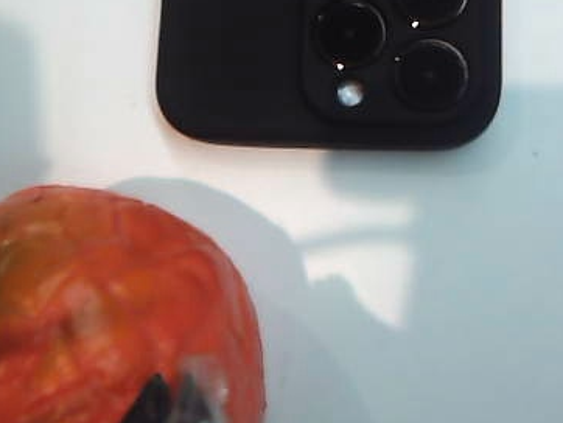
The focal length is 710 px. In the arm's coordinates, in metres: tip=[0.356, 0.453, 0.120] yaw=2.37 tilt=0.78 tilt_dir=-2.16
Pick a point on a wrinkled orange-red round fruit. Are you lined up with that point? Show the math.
Wrinkled orange-red round fruit: pixel (13, 349)
Going straight down, the gripper lands at: (212, 366)
Offset right in the picture ≈ -0.025 m
Offset up in the picture ≈ 0.003 m
Picture right, in the arm's axes = (cos(yaw), sin(yaw)) = (cos(2.37), sin(2.37)) = (-0.717, 0.697)
Picture up, in the arm's axes = (-sin(yaw), cos(yaw)) = (-0.697, -0.717)
Move = offset right * picture right + offset up * picture up = -0.025 * (-0.717, 0.697) + 0.003 * (-0.697, -0.717) = (0.016, -0.020) m
New position = tip + move = (0.356, 0.453) + (0.016, -0.020) = (0.372, 0.433) m
Distance to move = sqrt(0.016^2 + (-0.020)^2) = 0.026 m
Lined up (within 0.02 m)? 0.026 >= 0.02, so no
